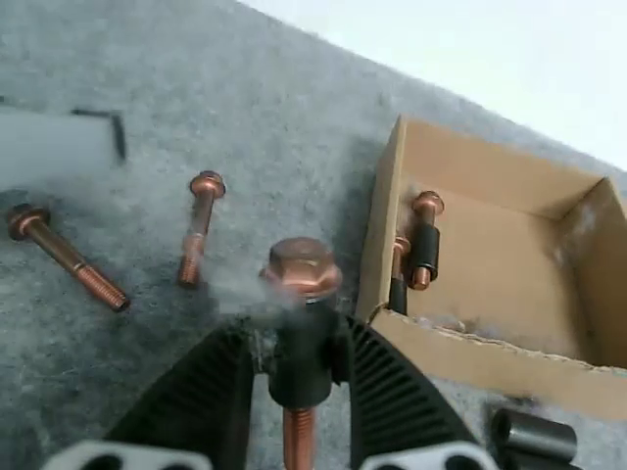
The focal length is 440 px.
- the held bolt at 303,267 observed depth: 11 cm.
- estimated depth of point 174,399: 9 cm.
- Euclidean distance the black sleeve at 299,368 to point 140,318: 14 cm.
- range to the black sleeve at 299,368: 11 cm.
